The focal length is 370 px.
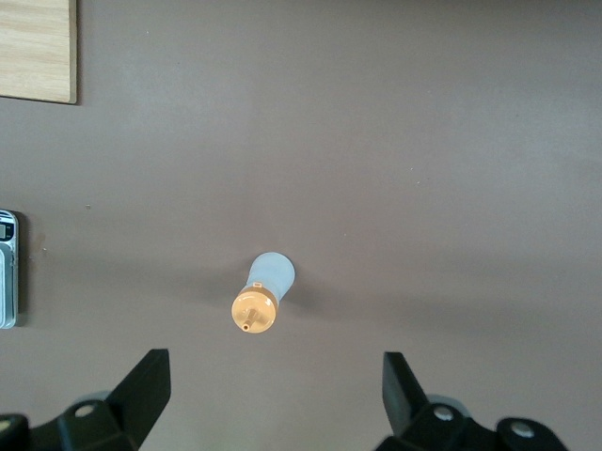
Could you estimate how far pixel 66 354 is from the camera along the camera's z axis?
2.089ft

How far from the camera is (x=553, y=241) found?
0.549 metres

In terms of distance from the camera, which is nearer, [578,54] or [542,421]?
[578,54]

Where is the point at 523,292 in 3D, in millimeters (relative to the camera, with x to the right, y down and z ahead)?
(345, 103, 567)

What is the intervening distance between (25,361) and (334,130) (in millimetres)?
672

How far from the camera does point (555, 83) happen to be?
20.04 inches

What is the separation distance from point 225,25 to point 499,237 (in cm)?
51.5

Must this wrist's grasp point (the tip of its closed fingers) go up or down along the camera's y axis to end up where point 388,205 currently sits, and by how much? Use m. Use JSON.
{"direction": "up", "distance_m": 0.093}

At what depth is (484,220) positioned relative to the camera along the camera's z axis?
0.550 m

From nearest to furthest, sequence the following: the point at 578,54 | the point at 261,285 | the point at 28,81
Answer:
the point at 261,285 → the point at 578,54 → the point at 28,81

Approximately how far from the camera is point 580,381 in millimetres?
587

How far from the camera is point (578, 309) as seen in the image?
1.858 ft

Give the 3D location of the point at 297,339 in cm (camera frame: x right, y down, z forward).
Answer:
(-1.0, 18.8, 60.5)

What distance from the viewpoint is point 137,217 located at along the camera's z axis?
22.94 inches

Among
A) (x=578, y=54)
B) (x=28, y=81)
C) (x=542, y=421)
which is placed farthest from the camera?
(x=542, y=421)

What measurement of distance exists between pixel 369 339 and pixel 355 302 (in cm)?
7.0

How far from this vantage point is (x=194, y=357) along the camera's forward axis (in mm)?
623

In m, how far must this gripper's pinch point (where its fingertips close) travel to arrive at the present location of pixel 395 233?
0.429

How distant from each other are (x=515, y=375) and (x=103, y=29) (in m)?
0.840

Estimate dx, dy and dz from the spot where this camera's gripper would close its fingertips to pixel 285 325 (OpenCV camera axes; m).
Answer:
(-0.019, 0.103, 0.438)

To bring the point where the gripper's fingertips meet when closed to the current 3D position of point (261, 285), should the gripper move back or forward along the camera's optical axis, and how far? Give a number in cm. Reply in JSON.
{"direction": "forward", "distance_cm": 28.2}

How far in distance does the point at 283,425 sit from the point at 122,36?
0.681 metres

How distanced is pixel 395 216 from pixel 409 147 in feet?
0.342

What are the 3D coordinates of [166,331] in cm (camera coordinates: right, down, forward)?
(-23.4, 17.8, 61.6)

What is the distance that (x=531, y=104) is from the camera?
516 millimetres

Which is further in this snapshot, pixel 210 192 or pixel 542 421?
pixel 542 421

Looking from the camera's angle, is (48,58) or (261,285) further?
(48,58)
